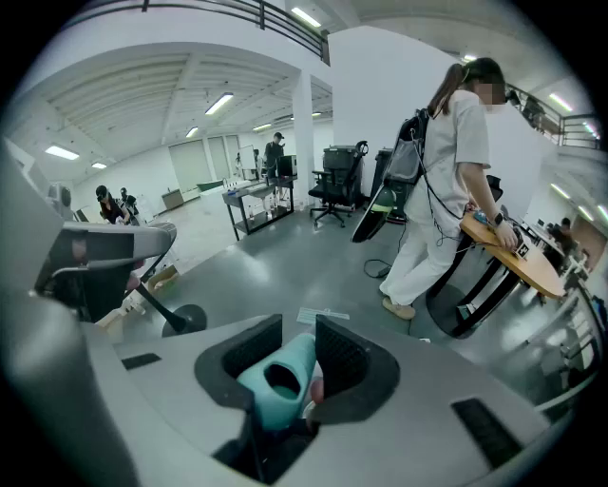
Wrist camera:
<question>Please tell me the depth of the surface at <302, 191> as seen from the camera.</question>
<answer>Its depth is about 257.5 centimeters.</answer>
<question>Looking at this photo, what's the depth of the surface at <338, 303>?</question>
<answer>103.4 centimeters or so.</answer>
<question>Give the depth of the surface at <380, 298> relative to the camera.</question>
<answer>I'd say 103.5 centimeters.</answer>
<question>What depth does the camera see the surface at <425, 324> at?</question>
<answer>I'd say 79.7 centimeters.</answer>
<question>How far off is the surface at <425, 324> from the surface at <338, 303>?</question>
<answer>Somewhere around 69.6 centimeters.</answer>
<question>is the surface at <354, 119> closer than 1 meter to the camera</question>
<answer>No.</answer>
